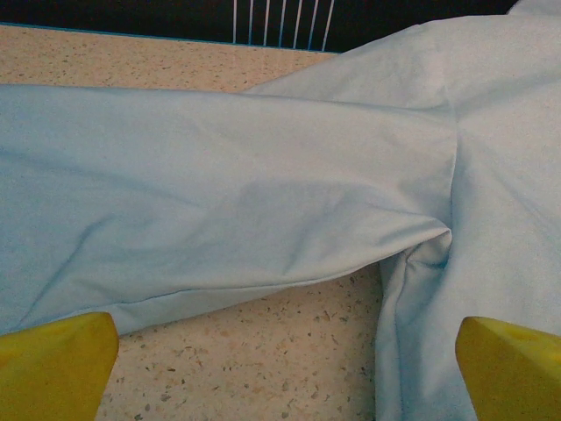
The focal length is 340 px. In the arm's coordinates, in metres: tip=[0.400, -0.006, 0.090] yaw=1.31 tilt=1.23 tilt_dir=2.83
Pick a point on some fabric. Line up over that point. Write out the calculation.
Fabric: at (156, 206)
Spot straight below the gripper: (260, 408)
Offset right in the picture: about -0.063 m
Offset up in the picture: about 0.085 m
Picture right, in the arm's axes = (cos(yaw), sin(yaw)) = (cos(1.31), sin(1.31)) = (0.258, 0.966)
Picture up, in the arm's axes = (-sin(yaw), cos(yaw)) = (-0.966, 0.258)
Move = offset right * picture right + offset up * picture up = -0.063 * (0.258, 0.966) + 0.085 * (-0.966, 0.258) = (-0.098, -0.039) m
Target = tip + move = (0.400, -0.006) + (-0.098, -0.039) = (0.302, -0.045) m
Length of the move = sqrt((-0.098)^2 + (-0.039)^2) = 0.105 m
Already lined up (within 0.02 m)? 0.105 >= 0.02, so no
